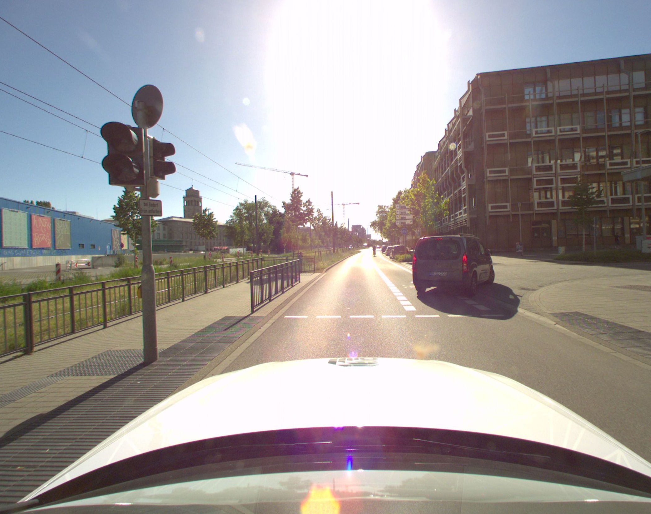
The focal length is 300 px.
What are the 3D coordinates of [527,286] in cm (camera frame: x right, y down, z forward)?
(699, 99, 997)

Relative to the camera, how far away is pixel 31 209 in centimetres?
4223

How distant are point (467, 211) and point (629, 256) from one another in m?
17.8

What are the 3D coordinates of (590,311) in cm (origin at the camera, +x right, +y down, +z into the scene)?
(556, 112, 596)

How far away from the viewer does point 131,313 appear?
25.3ft

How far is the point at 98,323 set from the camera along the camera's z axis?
7.47 metres

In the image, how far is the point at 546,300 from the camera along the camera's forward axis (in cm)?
729

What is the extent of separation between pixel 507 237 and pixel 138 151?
3761 cm

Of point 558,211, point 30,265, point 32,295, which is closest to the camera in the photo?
point 32,295

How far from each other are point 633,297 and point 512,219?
29.2 meters

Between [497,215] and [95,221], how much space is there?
68.9 m

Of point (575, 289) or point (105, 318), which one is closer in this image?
point (105, 318)

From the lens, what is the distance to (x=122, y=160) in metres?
4.05

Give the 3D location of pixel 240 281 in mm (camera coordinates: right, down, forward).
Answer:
(-3753, 1083, 14010)

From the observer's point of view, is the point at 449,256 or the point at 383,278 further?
the point at 383,278

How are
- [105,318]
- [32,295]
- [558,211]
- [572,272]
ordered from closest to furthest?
[32,295] → [105,318] → [572,272] → [558,211]

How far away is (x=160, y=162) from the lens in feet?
14.6

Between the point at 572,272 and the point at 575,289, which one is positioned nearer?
the point at 575,289

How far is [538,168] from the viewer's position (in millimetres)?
32437

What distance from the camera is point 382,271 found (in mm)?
17285

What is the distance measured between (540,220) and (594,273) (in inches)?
998

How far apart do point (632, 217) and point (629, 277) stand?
3064cm

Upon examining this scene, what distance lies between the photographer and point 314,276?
14.6 meters
